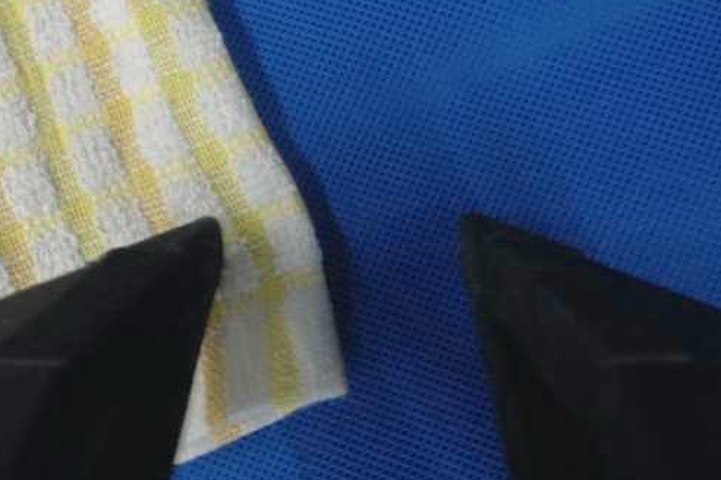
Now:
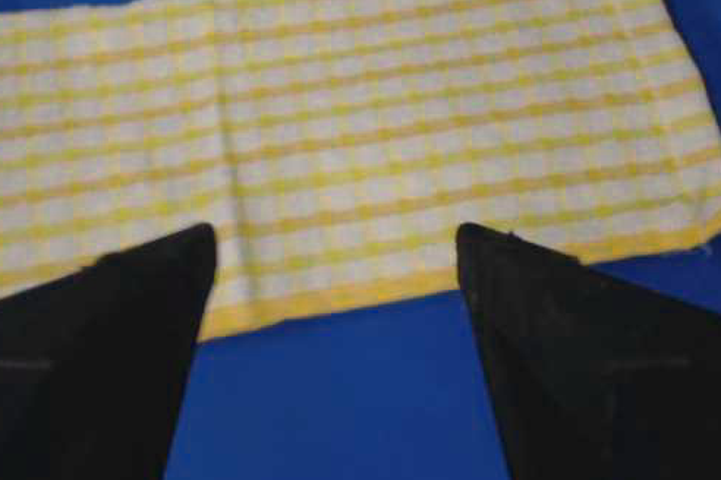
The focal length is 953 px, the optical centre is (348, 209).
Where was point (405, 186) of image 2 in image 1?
out of view
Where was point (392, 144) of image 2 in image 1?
out of view
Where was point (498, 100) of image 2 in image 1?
out of view
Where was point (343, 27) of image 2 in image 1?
out of view
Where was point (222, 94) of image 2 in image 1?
out of view
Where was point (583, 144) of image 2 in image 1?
out of view
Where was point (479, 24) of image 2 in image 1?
out of view
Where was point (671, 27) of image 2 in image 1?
out of view
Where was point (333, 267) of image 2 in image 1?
out of view
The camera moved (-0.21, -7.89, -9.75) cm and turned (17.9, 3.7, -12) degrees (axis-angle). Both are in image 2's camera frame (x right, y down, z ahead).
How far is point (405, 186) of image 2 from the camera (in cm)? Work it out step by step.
In image 1: out of view, so can't triangulate
Depth ≈ 32.7 cm
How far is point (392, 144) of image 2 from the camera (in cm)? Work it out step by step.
In image 1: out of view, so can't triangulate
Depth ≈ 33.5 cm
